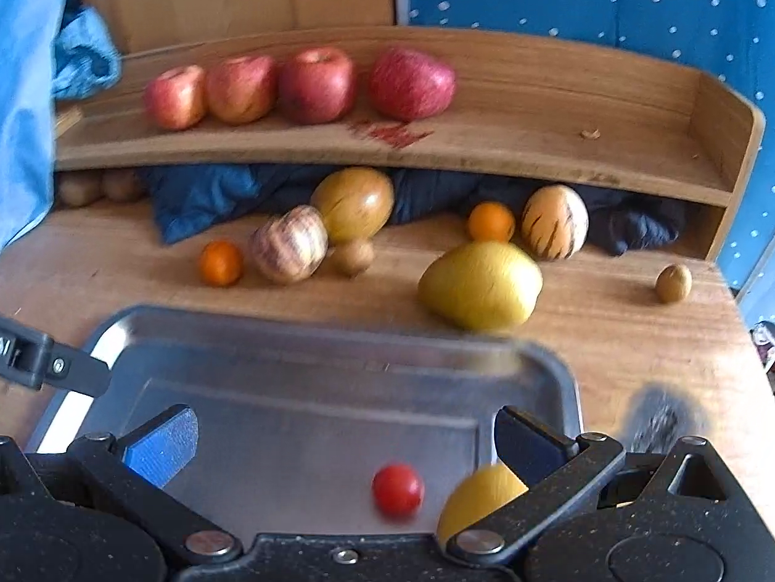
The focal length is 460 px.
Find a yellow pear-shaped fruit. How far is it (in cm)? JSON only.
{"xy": [486, 283], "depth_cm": 24.9}
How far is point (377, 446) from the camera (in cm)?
22.8
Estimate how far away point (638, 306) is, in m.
0.276
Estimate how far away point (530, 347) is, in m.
0.247
